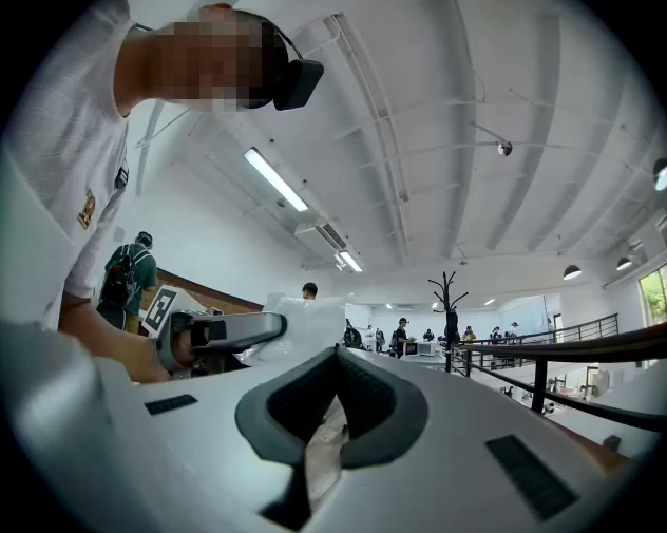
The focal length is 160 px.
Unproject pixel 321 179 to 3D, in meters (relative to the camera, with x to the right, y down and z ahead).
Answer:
(-0.255, -1.804, 3.082)

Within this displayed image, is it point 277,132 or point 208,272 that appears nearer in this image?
point 277,132

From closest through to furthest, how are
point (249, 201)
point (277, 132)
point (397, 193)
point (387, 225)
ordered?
point (277, 132) → point (397, 193) → point (249, 201) → point (387, 225)

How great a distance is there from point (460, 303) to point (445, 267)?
1.54m

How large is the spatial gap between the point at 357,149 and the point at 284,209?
82.97 inches

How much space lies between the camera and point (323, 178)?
3.05 m

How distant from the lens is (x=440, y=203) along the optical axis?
10.535 ft

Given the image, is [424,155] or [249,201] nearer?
[424,155]

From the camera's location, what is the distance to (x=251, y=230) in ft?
12.74

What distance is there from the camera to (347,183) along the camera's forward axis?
10.165ft

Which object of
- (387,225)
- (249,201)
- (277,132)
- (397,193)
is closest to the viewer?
(277,132)

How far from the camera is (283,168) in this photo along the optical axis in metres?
2.75

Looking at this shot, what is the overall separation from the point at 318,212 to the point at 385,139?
6.806 feet

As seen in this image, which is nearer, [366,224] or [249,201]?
[249,201]

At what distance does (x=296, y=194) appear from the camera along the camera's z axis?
103.34 inches

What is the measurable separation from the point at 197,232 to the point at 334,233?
2.99 meters

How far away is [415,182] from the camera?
9.376 feet

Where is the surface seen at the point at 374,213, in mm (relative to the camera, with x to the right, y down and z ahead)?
(1009, -1315, 3792)

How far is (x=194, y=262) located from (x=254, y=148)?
2520 millimetres

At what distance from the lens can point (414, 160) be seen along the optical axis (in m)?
2.45

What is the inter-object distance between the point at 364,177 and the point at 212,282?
3.90 m

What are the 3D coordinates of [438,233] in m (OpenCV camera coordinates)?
(3.105, -0.974, 4.172)

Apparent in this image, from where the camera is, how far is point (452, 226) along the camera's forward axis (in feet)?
12.46
